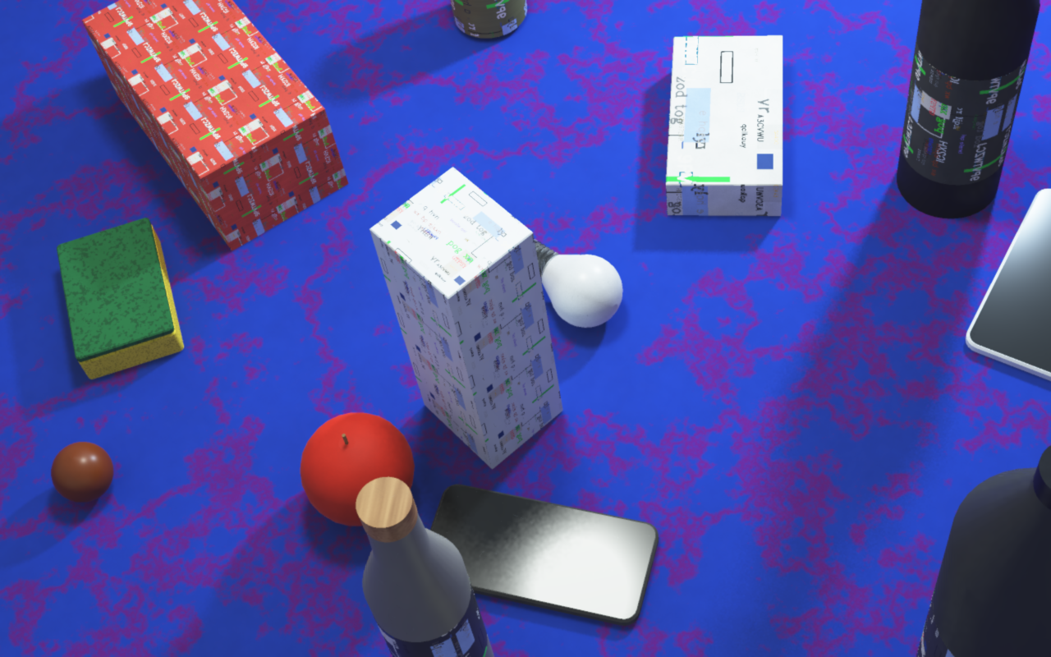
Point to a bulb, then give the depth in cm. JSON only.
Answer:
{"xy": [580, 286], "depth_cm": 108.5}

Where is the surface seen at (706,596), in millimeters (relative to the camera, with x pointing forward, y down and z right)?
(995, 176, 119)

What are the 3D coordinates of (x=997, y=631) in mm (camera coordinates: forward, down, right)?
(738, 147, 229)

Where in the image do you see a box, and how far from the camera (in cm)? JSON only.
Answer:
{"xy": [220, 110], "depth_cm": 116.4}

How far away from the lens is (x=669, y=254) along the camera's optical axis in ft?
3.785

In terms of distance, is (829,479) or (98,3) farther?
(98,3)

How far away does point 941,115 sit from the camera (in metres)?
1.059

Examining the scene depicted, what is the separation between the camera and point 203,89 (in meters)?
1.179

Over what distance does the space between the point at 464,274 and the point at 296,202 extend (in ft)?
1.128

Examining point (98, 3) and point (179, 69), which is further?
point (98, 3)

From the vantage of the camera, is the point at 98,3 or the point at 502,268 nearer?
the point at 502,268

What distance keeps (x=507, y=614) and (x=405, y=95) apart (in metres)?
0.480

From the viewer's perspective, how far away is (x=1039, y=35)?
1.237 metres

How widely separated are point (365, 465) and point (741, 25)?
528 millimetres

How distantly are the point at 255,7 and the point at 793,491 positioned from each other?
26.16 inches

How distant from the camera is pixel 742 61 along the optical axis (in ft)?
3.955

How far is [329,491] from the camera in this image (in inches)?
39.48

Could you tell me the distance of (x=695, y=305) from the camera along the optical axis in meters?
1.125

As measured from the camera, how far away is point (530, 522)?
1030mm
